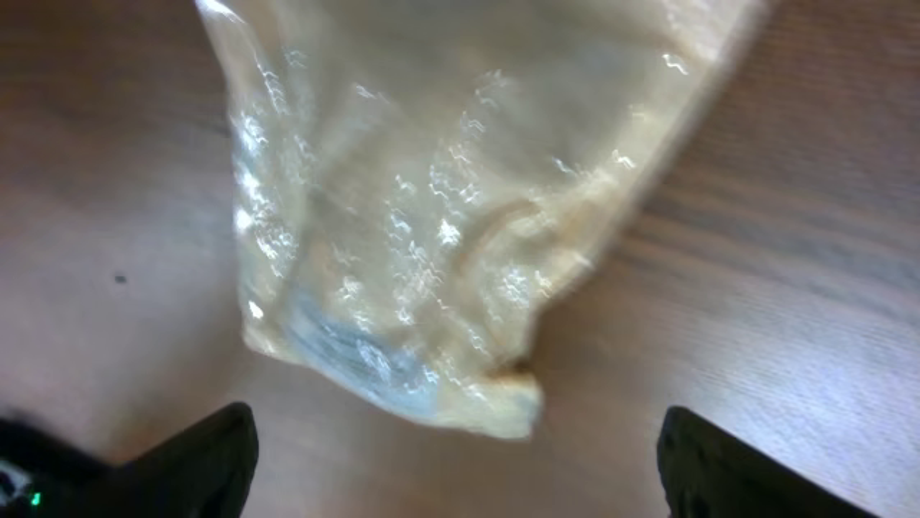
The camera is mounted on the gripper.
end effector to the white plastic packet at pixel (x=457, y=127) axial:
9.7 centimetres
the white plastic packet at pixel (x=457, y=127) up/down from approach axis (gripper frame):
4.4 centimetres up
